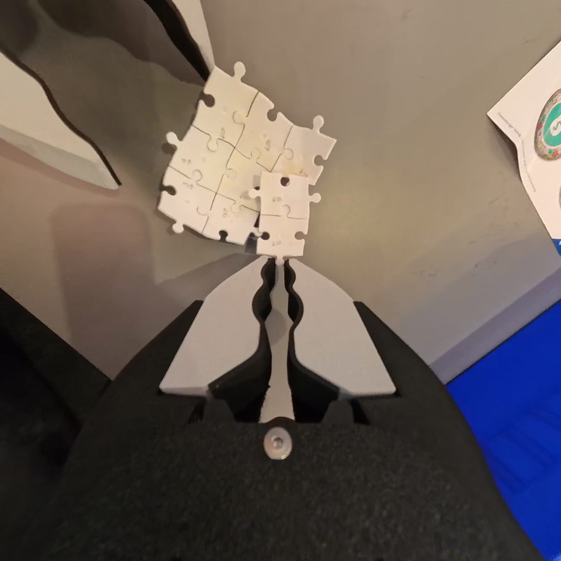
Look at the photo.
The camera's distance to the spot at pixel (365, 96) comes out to 14.7 cm.
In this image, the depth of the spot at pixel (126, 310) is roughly 15.3 cm.
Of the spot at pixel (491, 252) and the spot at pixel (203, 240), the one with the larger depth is the spot at pixel (491, 252).
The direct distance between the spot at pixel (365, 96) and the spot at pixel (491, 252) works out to 15.2 cm.
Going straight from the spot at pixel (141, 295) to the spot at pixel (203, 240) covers 5.4 cm.
